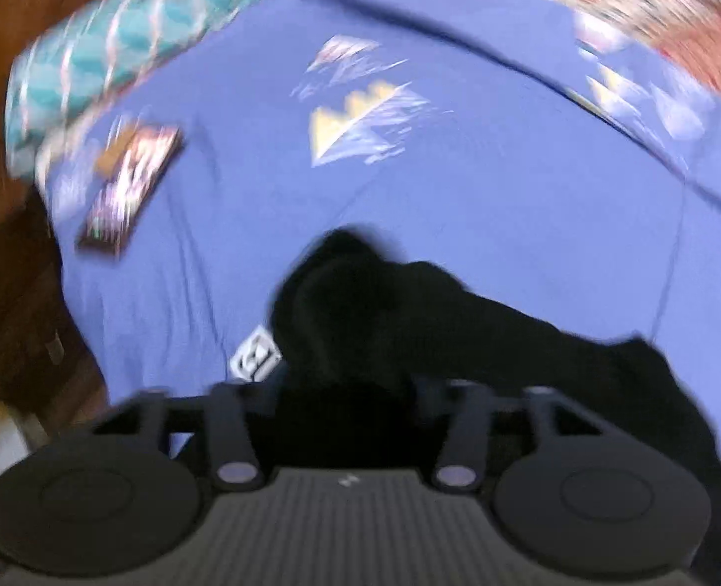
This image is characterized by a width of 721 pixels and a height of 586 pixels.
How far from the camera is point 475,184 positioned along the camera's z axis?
282 millimetres

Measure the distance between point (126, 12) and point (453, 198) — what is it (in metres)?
0.669

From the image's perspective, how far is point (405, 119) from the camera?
0.320 metres

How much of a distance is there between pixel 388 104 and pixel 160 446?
35.2 centimetres

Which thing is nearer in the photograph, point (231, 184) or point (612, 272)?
point (612, 272)

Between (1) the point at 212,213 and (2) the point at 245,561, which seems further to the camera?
(1) the point at 212,213

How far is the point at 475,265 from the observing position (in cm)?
24.9

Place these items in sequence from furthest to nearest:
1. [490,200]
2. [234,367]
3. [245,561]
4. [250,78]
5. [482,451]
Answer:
[250,78]
[490,200]
[234,367]
[482,451]
[245,561]

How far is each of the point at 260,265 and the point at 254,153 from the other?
0.122 m

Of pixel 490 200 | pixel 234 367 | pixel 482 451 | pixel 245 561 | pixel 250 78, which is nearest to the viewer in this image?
pixel 245 561

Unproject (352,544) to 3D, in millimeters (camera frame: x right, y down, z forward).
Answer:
(-1, 35, 43)

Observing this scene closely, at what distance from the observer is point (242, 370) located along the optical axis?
0.736ft

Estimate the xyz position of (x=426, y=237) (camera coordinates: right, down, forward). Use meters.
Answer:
(0.047, -0.040, 0.262)

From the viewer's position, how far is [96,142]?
0.381 metres

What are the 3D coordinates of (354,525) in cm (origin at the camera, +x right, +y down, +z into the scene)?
(-0.1, 3.4, 4.6)

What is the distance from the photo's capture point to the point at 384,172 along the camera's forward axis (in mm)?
292

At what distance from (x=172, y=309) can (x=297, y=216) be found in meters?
0.119

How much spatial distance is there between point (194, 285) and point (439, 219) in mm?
189

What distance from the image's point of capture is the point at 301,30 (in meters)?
0.445

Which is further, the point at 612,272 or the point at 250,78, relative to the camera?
the point at 250,78

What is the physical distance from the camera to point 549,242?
253 millimetres

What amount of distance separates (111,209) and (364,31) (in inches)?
15.90

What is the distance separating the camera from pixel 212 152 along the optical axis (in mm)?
322
